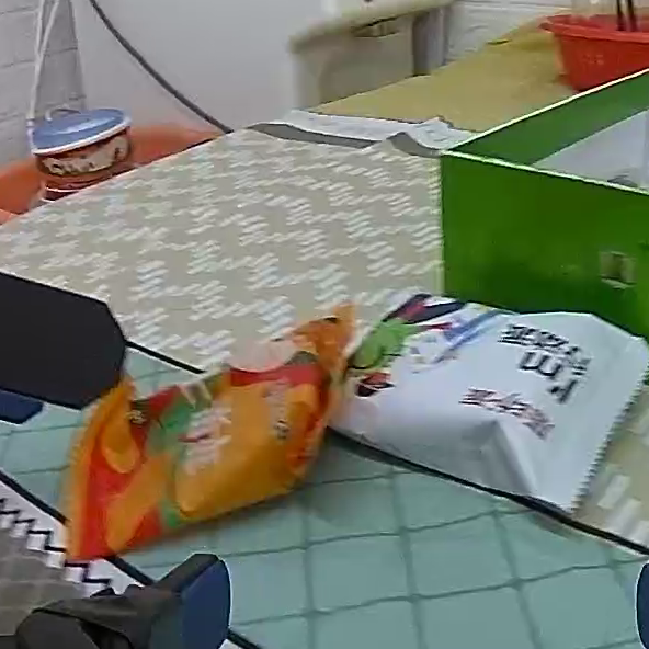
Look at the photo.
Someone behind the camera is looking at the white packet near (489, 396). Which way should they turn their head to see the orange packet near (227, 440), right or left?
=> Left
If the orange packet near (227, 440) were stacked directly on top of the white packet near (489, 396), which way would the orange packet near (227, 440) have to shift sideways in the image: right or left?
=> Right
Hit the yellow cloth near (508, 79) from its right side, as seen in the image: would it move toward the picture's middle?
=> Yes
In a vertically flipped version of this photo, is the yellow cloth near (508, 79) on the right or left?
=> Right
